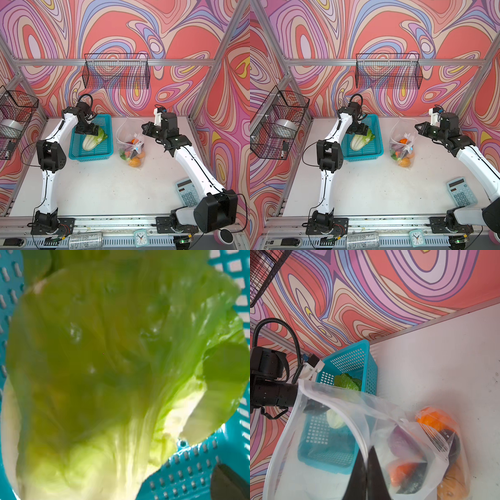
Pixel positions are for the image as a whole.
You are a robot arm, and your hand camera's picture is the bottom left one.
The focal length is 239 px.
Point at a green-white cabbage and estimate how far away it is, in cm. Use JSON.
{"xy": [113, 375], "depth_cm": 9.4}
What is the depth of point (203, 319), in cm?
10.4
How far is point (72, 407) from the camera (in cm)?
9.1
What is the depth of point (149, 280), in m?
0.100
